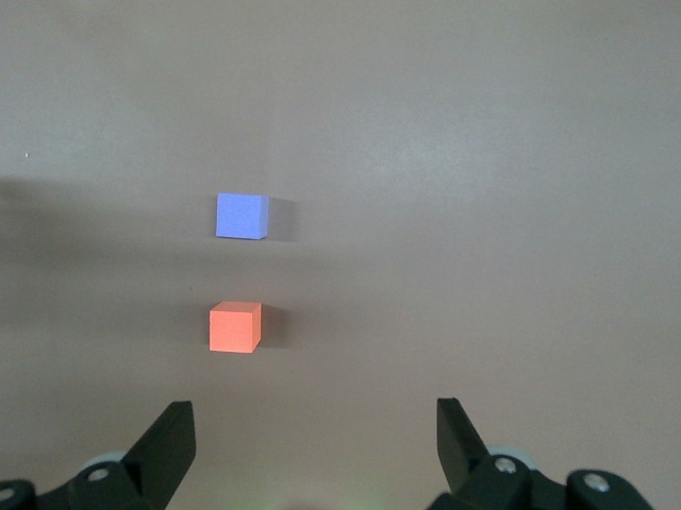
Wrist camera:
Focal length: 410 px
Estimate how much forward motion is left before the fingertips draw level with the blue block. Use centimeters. 41.3 centimeters
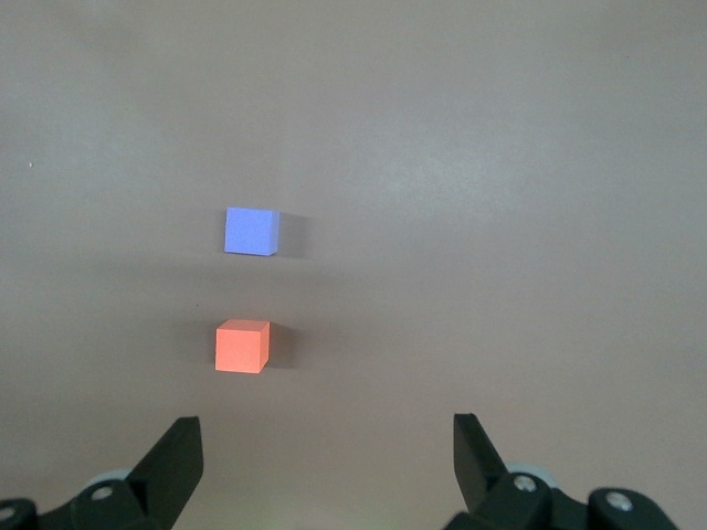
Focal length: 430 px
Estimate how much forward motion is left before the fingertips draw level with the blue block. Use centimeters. 41.6 centimeters
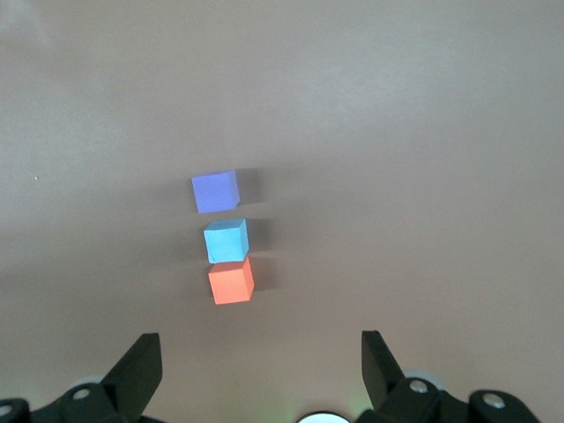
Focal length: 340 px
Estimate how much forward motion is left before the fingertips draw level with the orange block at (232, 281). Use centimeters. 42.4 centimeters
